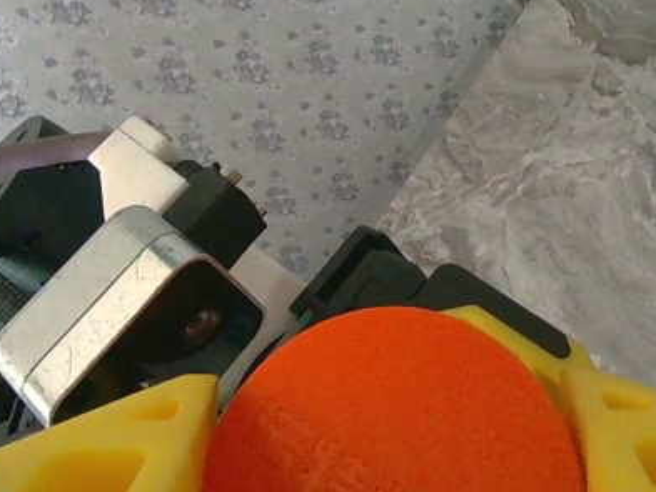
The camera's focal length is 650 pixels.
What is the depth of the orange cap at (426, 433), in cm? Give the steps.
Real size ≈ 4.4 cm
Edge pixels: (214, 433), (570, 433)
Size in the image = 570 - 214 = 356 px
Depth = focal length · real size / size in the image = 650 · 4.4 / 356 = 8.0 cm
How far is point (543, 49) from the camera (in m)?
0.75
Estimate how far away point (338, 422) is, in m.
0.08
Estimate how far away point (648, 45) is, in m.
0.64
